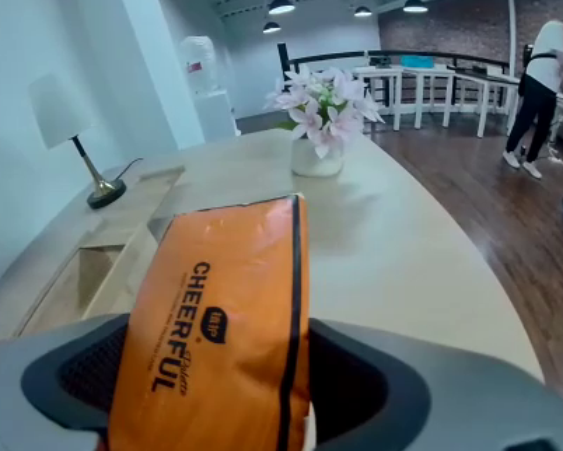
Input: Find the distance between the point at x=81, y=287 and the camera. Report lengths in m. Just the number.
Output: 0.211
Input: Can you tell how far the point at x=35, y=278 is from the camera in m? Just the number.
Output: 0.264
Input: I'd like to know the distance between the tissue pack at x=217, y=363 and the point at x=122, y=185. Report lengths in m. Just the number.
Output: 0.645
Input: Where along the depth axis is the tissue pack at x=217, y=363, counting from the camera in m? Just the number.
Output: 0.065
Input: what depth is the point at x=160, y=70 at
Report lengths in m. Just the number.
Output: 0.842
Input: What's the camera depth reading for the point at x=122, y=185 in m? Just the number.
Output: 0.501
